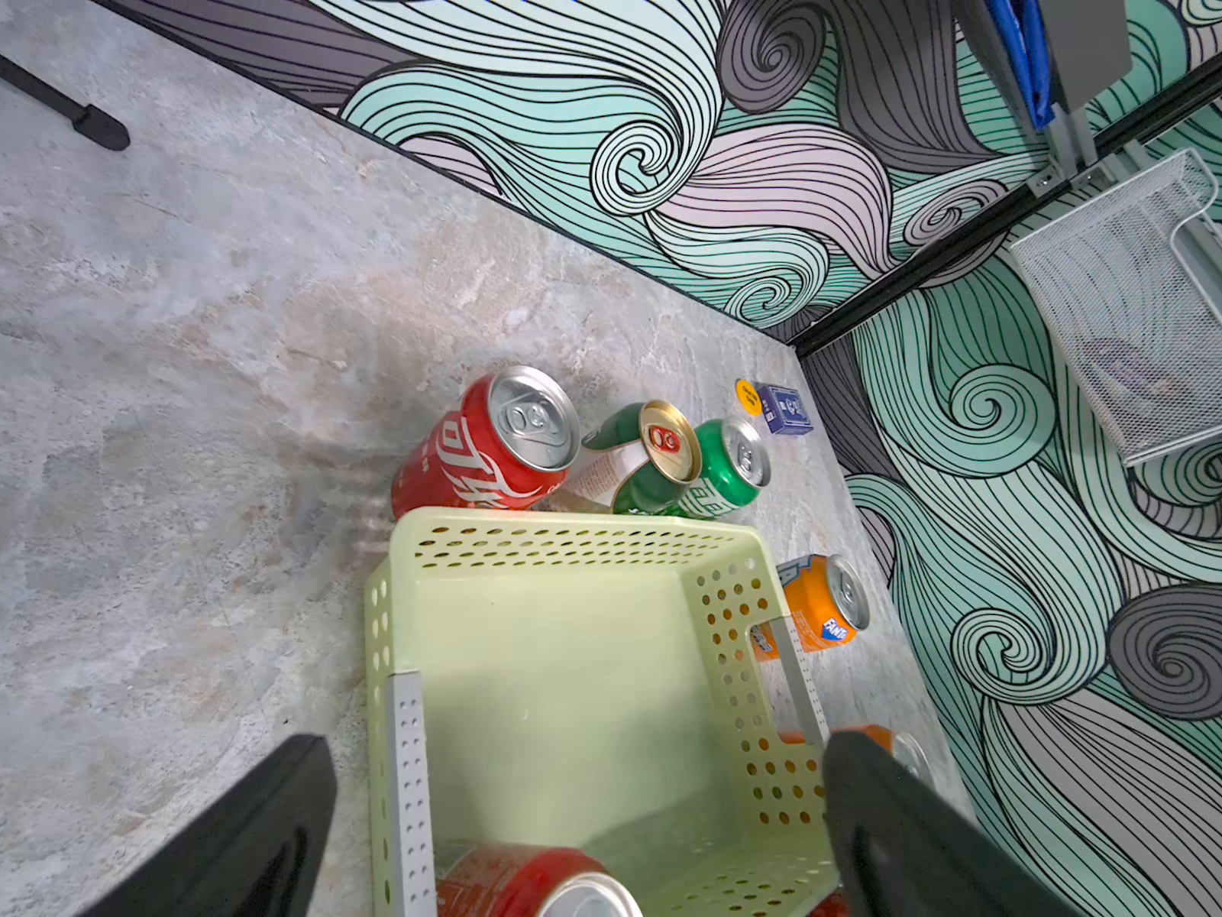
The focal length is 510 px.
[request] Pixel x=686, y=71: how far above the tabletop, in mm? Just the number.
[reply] 167
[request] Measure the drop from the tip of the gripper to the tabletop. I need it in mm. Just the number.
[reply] 205
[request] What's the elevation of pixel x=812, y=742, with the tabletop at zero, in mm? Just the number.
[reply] 77
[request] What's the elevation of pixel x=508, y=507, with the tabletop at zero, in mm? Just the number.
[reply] 88
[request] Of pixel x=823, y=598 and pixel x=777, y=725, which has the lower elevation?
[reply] pixel x=777, y=725
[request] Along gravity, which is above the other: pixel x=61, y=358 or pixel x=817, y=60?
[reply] pixel x=817, y=60
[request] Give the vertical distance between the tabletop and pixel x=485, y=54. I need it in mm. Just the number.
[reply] 83
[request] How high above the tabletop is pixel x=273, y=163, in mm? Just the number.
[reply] 0
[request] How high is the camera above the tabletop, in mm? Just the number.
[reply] 290
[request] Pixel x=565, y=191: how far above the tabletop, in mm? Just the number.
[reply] 19
